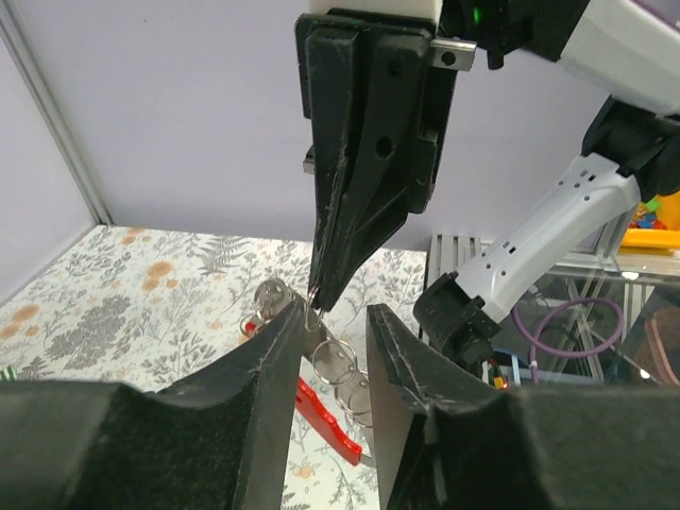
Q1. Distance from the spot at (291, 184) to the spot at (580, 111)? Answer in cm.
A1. 49.6

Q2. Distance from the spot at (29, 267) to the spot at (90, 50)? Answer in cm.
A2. 41.7

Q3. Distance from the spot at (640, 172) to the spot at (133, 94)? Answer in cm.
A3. 78.0

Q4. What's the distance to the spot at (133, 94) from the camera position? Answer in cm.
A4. 74.0

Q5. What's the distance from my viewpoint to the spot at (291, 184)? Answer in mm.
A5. 793

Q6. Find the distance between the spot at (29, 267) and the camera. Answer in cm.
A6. 78.1

